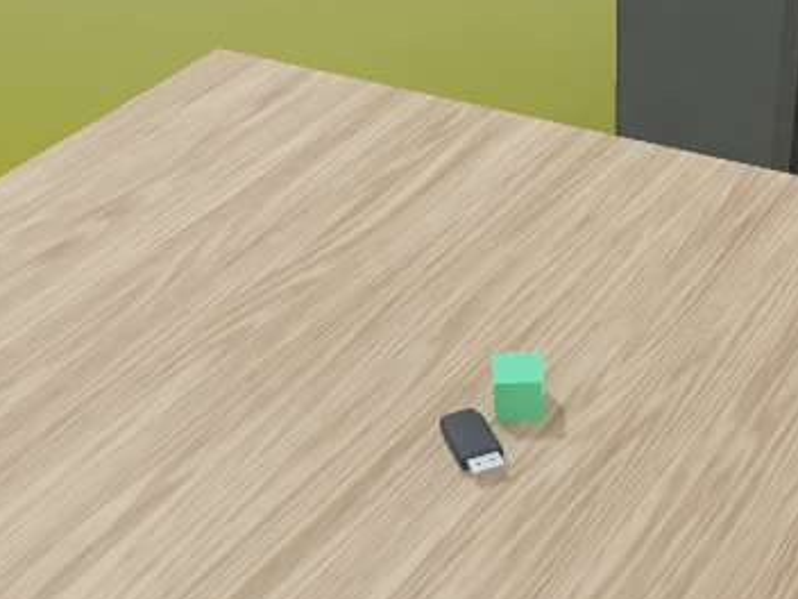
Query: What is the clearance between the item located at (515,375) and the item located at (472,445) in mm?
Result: 6 mm
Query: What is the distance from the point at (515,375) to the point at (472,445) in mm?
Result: 39 mm
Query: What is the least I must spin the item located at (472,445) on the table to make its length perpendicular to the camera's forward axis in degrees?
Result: 72°
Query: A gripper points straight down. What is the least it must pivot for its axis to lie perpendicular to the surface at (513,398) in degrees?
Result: 90°
